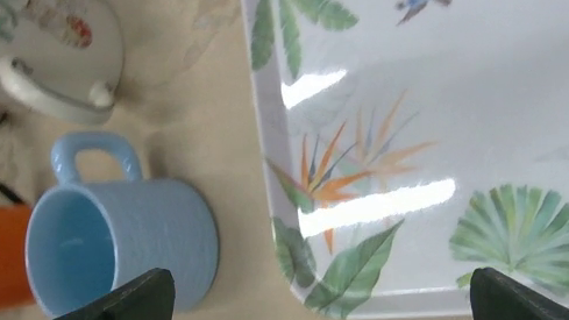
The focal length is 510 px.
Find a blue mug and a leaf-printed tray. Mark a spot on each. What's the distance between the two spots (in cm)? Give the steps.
Blue mug: pixel (113, 229), depth: about 29.1 cm
Leaf-printed tray: pixel (534, 96), depth: about 25.5 cm
Offset in the image plane: about 23.8 cm
Depth offset = 29.1 - 25.5 = 3.6 cm
Distance = sqrt(offset in the image plane^2 + depth offset^2) = sqrt(23.8^2 + 3.6^2) = 24.1 cm
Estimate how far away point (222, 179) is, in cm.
35.8
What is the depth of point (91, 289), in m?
0.35
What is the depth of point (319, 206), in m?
0.32
